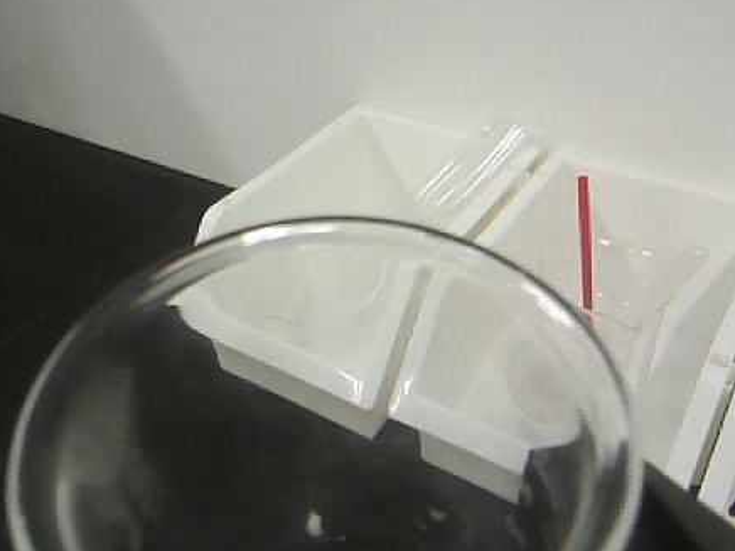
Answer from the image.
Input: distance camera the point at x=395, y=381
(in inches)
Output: About 19.5 inches from the camera.
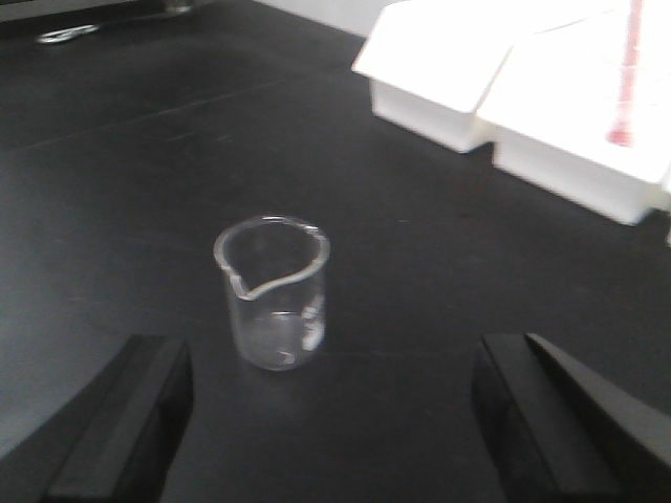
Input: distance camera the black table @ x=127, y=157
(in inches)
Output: About 19.4 inches from the camera.
